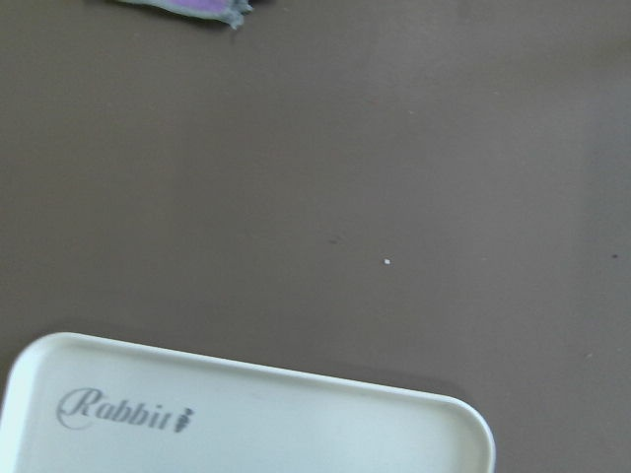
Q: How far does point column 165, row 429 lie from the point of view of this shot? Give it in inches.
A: 11.4 inches.
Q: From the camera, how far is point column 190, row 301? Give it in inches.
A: 11.8 inches.
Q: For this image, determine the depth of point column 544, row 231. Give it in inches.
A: 11.9 inches.
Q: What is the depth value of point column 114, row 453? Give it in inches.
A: 11.4 inches.
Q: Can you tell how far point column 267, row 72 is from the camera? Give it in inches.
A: 12.2 inches.
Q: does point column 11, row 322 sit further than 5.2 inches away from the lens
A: Yes.
